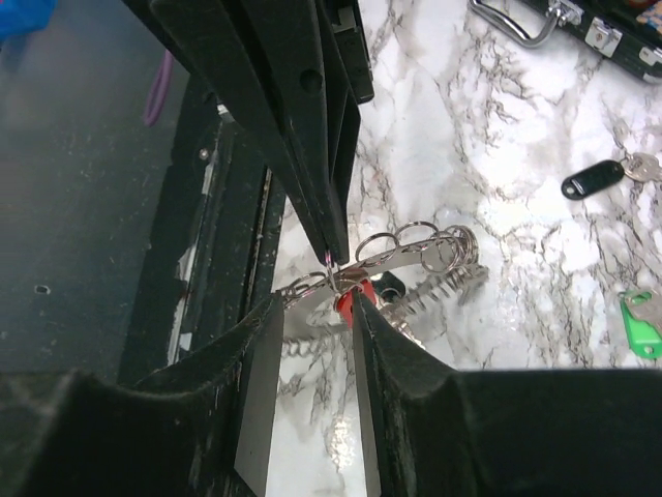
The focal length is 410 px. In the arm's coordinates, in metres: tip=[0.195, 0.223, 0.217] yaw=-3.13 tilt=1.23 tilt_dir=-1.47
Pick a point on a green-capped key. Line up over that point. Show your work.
Green-capped key: pixel (644, 339)
Spot straight below the gripper: (390, 355)
Error right in the picture ≈ 0.184 m
Error up in the picture ≈ 0.003 m
Picture right, in the arm's axes = (cos(yaw), sin(yaw)) = (cos(-3.13), sin(-3.13)) = (-1.000, -0.012)
Picture up, in the arm's axes = (-sin(yaw), cos(yaw)) = (0.012, -1.000)
Move = error right × picture right + error up × picture up = 0.184 × (-1.000, -0.012) + 0.003 × (0.012, -1.000) = (-0.184, -0.005) m
Goal = tip + move = (0.195, 0.223) + (-0.184, -0.005) = (0.011, 0.218) m
Distance to move = √((-0.184)² + (-0.005)²) = 0.184 m
Lined up already (within 0.02 m)? 0.184 ≥ 0.02, so no
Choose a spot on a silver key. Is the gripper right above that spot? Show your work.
Silver key: pixel (642, 168)
Spot straight below the gripper: (390, 355)
Error right in the picture ≈ 0.214 m
Error up in the picture ≈ 0.138 m
Picture right, in the arm's axes = (cos(yaw), sin(yaw)) = (cos(-3.13), sin(-3.13)) = (-1.000, -0.012)
Picture up, in the arm's axes = (-sin(yaw), cos(yaw)) = (0.012, -1.000)
Move = error right × picture right + error up × picture up = 0.214 × (-1.000, -0.012) + 0.138 × (0.012, -1.000) = (-0.212, -0.141) m
Goal = tip + move = (0.195, 0.223) + (-0.212, -0.141) = (-0.017, 0.082) m
Distance to move = √((-0.212)² + (-0.141)²) = 0.255 m
Lined up (within 0.02 m)? 0.255 ≥ 0.02, so no
